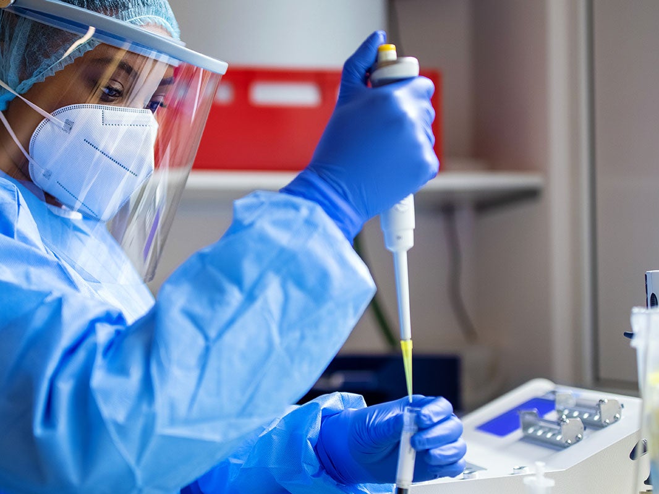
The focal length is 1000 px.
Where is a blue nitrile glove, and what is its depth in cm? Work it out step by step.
Position in the image: (371, 145)
Edge pixels: (337, 225), (385, 36)
Size in the image = sqrt((385 - 337)**2 + (225 - 36)**2) = 195 px
Real size ~ 14.6 cm
Distance from the camera = focal length * real size / size in the image = 1000 * 14.6 / 195 = 74.9 cm
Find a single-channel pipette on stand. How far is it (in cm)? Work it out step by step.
Position in the image: (399, 212)
Edge pixels: (392, 45), (410, 397)
Size in the image = sqrt((410 - 392)**2 + (397 - 45)**2) = 352 px
Real size ~ 27.2 cm
Distance from the camera = focal length * real size / size in the image = 1000 * 27.2 / 352 = 77.3 cm
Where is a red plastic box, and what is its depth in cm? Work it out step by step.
Position in the image: (275, 117)
Edge pixels: (203, 134), (439, 85)
Size in the image = sqrt((439 - 203)**2 + (134 - 85)**2) = 241 px
Real size ~ 34.5 cm
Distance from the camera = focal length * real size / size in the image = 1000 * 34.5 / 241 = 143.2 cm
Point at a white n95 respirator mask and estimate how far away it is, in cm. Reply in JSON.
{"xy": [88, 153], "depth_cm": 85.1}
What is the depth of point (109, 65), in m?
0.837
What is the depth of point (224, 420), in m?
0.681
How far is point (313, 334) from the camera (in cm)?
69.0
